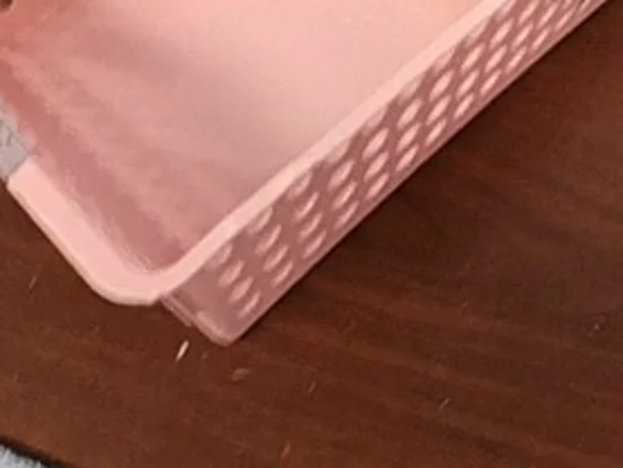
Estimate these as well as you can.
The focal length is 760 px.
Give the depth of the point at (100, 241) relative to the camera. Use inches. About 7.8 in.
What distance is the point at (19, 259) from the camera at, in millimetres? About 296 mm.
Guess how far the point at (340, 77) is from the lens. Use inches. About 12.0 in.
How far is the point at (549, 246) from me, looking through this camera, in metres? About 0.270 m.
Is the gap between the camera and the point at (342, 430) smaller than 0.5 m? Yes.
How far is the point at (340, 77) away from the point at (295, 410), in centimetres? About 13.3 cm.
